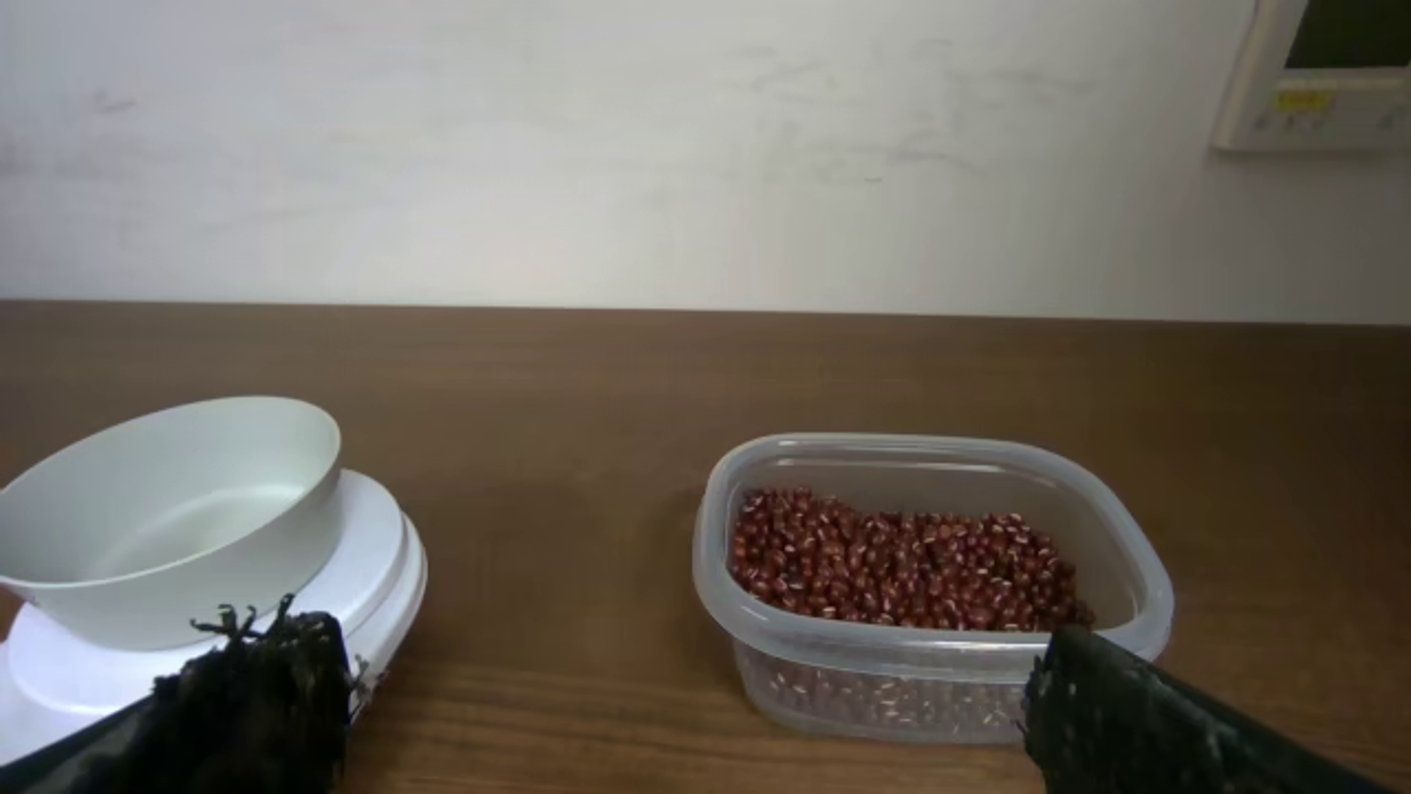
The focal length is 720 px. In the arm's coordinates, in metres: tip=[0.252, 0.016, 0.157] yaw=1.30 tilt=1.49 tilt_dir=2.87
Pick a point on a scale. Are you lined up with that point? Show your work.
Scale: pixel (71, 682)
Where the gripper would land if lowered straight down: below the image
Offset right in the image ≈ -0.229 m
Offset up in the image ≈ 0.104 m
Image right, in the arm's axes = (cos(yaw), sin(yaw)) = (cos(1.30), sin(1.30)) = (0.267, 0.964)
Image up, in the arm's axes = (-sin(yaw), cos(yaw)) = (-0.964, 0.267)
Move = offset right × image right + offset up × image up = -0.229 × (0.267, 0.964) + 0.104 × (-0.964, 0.267) = (-0.161, -0.193) m
New position = tip + move = (0.252, 0.016) + (-0.161, -0.193) = (0.091, -0.177) m
Distance to move = √((-0.161)² + (-0.193)²) = 0.251 m
Lined up (within 0.02 m)? 0.251 ≥ 0.02, so no
